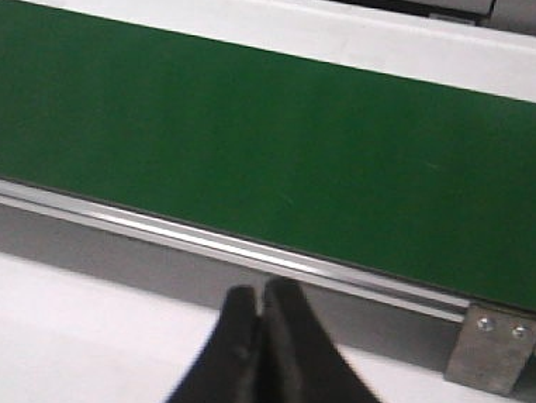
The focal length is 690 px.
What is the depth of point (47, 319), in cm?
37.7
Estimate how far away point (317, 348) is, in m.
0.090
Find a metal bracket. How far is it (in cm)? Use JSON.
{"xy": [497, 340], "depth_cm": 31.8}
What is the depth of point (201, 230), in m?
0.339
